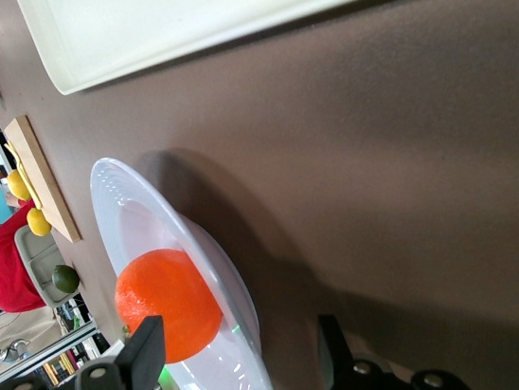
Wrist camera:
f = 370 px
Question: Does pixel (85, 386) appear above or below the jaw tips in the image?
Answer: below

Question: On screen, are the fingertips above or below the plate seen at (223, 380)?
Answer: above

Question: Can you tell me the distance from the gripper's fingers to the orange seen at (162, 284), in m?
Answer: 0.073 m

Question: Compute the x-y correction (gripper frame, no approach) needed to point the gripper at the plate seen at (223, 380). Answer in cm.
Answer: 1.8 cm to the left, 8.5 cm down

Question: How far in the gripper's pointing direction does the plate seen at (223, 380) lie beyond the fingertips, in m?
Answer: 0.090 m

